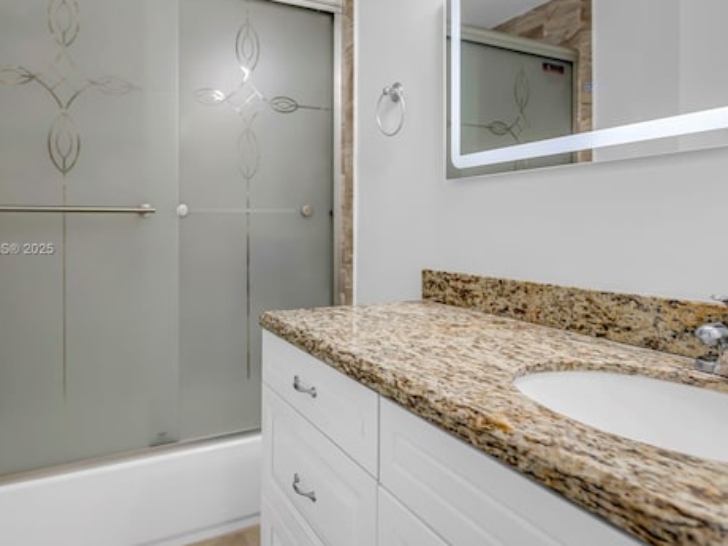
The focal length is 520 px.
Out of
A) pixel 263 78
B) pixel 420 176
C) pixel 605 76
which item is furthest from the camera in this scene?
pixel 263 78

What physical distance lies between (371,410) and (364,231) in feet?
4.05

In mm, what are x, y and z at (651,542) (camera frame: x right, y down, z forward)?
(226, 211, 425)

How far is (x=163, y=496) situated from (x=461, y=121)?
5.21 ft

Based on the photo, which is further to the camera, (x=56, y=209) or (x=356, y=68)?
(x=356, y=68)

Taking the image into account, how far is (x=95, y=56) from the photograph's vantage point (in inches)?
68.5

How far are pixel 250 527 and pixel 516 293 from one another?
54.7 inches

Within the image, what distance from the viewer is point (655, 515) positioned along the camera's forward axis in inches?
16.5

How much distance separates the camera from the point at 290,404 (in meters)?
1.17

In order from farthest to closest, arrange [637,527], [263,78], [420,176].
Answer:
1. [263,78]
2. [420,176]
3. [637,527]

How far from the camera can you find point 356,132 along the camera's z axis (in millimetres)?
2049

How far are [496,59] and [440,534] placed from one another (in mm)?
1133

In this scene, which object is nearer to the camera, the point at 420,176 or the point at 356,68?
the point at 420,176

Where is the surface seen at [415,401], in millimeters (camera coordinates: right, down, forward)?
(70, 173, 723)

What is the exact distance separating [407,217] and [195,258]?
805mm

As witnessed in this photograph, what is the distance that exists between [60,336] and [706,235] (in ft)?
5.97

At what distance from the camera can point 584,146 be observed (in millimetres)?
1099

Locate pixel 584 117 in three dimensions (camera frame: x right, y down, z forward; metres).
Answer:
(0.47, -0.33, 1.10)

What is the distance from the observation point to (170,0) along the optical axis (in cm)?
183

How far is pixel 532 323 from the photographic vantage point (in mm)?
1220

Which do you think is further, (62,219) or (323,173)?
(323,173)

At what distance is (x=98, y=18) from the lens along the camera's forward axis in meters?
1.73

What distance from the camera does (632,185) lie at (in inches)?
40.0
